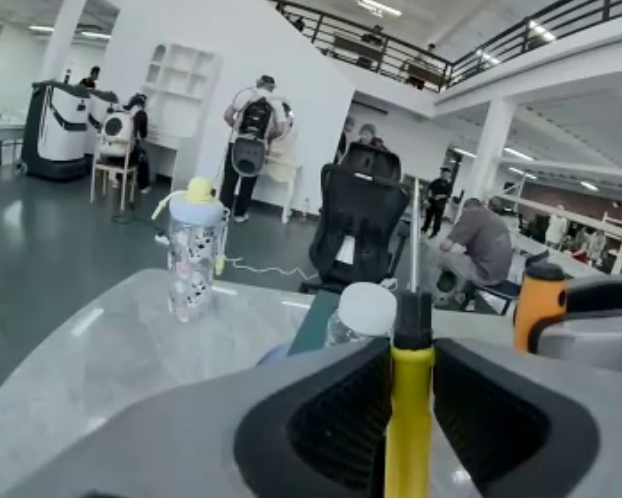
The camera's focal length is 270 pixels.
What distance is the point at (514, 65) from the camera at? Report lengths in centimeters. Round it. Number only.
199
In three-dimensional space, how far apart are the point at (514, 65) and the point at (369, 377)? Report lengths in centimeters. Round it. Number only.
358
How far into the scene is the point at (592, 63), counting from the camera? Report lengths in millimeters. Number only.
1017
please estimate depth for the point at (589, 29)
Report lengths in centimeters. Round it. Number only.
93
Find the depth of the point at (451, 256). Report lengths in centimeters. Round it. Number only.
184
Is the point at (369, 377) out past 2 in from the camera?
yes
